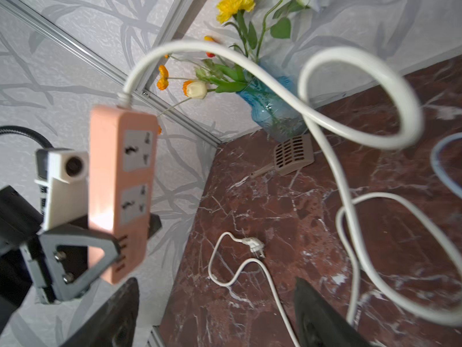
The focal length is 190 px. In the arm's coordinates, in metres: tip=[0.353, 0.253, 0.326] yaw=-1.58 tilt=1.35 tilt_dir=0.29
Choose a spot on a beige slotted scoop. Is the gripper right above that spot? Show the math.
Beige slotted scoop: at (293, 155)
Going straight down, the gripper lands at: (418, 336)
Offset right in the picture ~ -0.056 m
Offset up in the picture ~ 0.331 m
Picture right, in the arm's axes = (cos(yaw), sin(yaw)) = (cos(-1.58), sin(-1.58)) = (-0.009, -1.000)
Picture up, in the arm's axes = (-sin(yaw), cos(yaw)) = (1.000, -0.009)
Move = offset right * picture right + offset up * picture up = -0.056 * (-0.009, -1.000) + 0.331 * (1.000, -0.009) = (0.332, 0.053) m
Target = tip + move = (0.353, 0.253) + (0.332, 0.053) = (0.685, 0.306) m
Length of the move = sqrt(0.332**2 + 0.053**2) = 0.336 m
Lined up (within 0.02 m)? 0.336 >= 0.02, so no
